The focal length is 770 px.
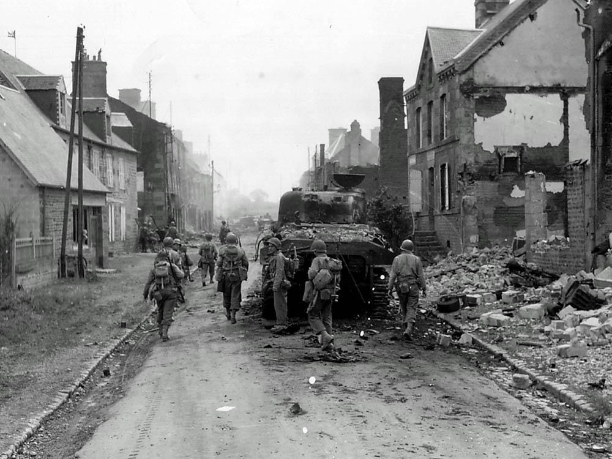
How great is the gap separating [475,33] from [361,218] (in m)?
17.2

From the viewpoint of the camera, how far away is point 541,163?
2859cm

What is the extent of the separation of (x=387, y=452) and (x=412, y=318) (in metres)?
7.12

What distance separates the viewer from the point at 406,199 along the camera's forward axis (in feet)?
143

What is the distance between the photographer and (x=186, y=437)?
22.5ft

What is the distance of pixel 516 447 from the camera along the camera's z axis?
6621 millimetres

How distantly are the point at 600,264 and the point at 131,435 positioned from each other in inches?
503

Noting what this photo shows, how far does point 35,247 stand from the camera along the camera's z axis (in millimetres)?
21797

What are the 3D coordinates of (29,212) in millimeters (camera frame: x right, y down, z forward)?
(-8538, -539, 23844)

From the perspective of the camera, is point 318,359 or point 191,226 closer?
point 318,359

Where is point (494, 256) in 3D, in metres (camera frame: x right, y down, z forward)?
(6.12, 0.87, 25.11)

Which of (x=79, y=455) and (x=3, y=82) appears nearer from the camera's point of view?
(x=79, y=455)

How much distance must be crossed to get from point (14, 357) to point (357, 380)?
217 inches

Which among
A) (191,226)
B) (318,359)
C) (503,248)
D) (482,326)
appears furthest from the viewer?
(191,226)

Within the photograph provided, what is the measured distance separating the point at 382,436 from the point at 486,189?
74.2ft

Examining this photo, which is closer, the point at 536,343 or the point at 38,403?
the point at 38,403

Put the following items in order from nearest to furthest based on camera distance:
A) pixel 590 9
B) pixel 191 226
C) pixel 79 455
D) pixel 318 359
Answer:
pixel 79 455, pixel 318 359, pixel 590 9, pixel 191 226

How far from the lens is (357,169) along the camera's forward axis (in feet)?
158

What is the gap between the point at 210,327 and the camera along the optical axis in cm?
1460

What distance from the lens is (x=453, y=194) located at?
95.1 feet

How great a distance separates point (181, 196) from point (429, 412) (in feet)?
180

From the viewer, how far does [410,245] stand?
13.7m

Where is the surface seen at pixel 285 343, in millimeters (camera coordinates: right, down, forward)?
(-329, 1819, 12367)
